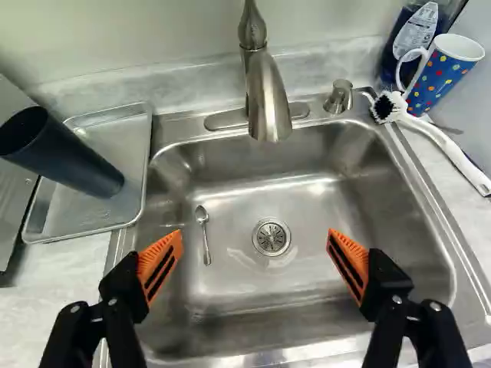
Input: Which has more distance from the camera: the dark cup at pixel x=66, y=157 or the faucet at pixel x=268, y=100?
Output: The dark cup.
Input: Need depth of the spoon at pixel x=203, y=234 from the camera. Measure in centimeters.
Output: Around 54.6 cm.
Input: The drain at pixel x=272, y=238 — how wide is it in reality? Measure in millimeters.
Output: Around 109 mm.
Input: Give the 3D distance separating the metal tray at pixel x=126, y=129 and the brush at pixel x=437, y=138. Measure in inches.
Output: Around 28.1 in.
